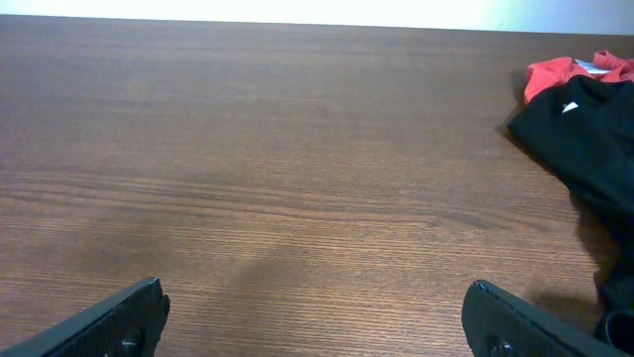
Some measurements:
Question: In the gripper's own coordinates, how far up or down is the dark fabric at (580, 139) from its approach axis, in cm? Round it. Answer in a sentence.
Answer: The gripper should go 3cm down.

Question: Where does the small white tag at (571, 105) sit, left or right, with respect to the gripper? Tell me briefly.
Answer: The small white tag at (571, 105)? right.

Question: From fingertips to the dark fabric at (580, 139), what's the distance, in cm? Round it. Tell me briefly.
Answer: approx 35cm

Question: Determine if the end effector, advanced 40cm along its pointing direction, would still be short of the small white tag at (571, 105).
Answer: no

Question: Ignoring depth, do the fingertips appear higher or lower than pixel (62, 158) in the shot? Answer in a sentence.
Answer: The fingertips are lower in the shot.

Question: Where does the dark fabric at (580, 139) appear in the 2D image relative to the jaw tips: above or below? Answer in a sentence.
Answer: The dark fabric at (580, 139) appears above the jaw tips in the 2D image.

